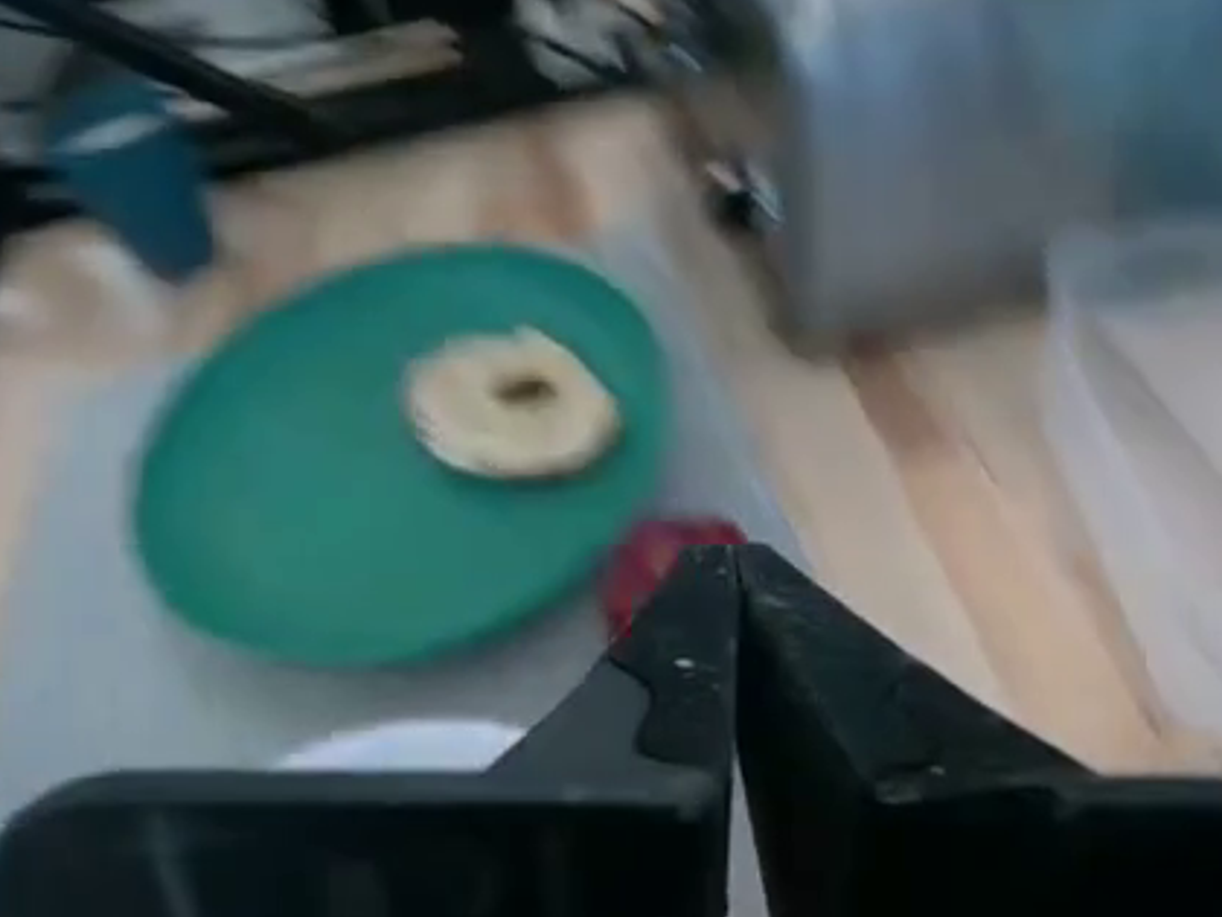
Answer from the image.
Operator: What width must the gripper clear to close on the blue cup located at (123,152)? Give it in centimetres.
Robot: 7.3 cm or so.
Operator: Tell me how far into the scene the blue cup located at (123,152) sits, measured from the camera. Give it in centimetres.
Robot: About 53.9 cm.
